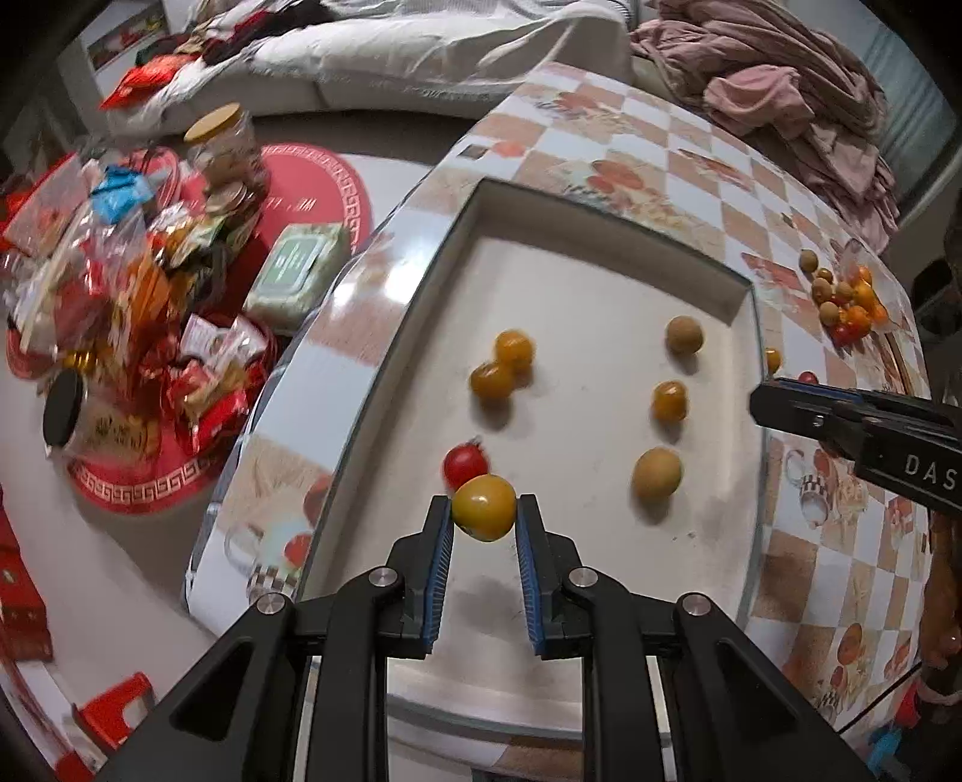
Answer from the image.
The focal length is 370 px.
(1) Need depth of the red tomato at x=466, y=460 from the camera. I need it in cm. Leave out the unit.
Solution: 16.2
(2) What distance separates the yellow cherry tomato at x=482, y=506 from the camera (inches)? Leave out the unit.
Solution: 4.2
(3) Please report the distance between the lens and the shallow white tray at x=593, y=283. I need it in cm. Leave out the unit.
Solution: 22.5
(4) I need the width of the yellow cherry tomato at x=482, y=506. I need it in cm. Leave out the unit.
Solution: 1.9
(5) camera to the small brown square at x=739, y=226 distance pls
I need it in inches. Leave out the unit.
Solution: 10.8
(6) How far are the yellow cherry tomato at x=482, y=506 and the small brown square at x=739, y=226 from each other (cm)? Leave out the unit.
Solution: 37.5
